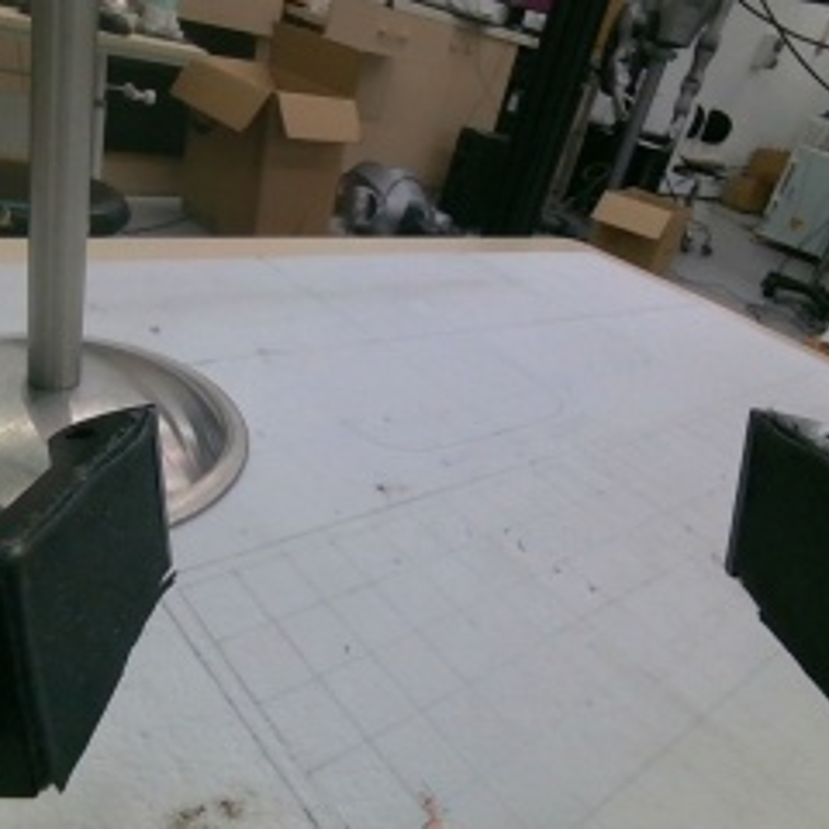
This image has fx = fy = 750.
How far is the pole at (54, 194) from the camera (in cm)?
23.2
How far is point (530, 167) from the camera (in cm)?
149.3
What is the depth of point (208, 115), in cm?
228.6
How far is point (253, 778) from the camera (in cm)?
18.4
